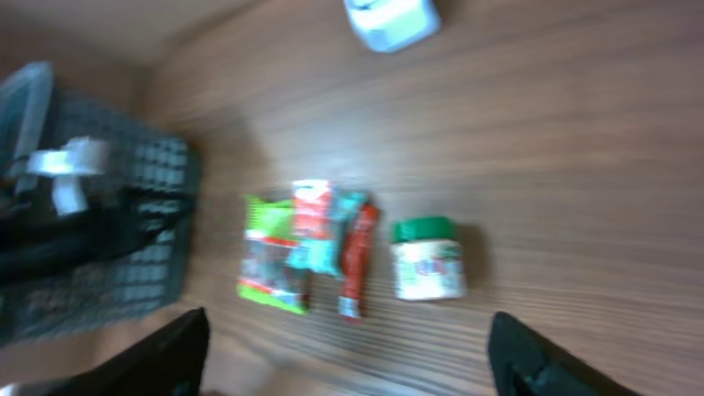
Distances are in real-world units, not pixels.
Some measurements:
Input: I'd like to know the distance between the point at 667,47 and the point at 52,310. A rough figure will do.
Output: 79 cm
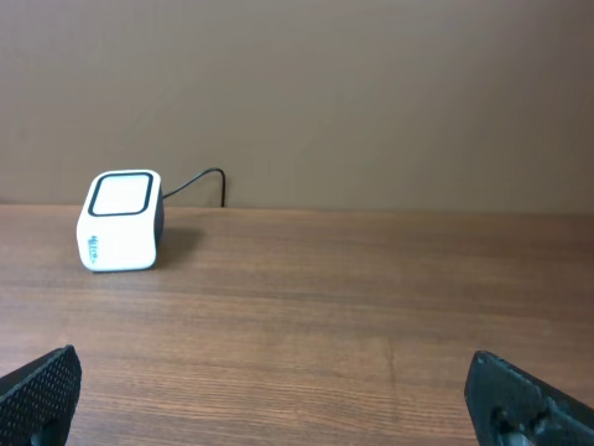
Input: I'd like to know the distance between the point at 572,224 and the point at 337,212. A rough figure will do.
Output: 33 cm
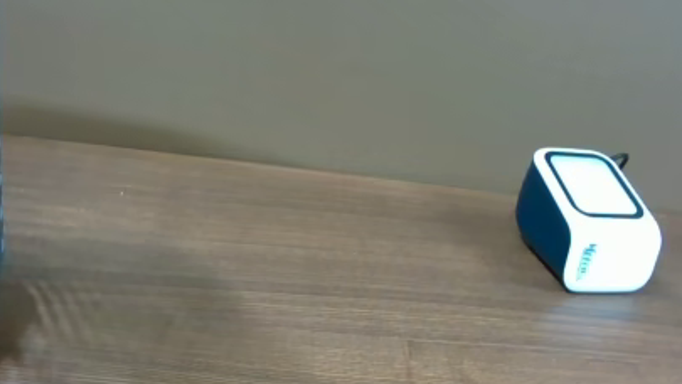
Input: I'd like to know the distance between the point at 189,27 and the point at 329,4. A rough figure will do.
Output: 14 cm
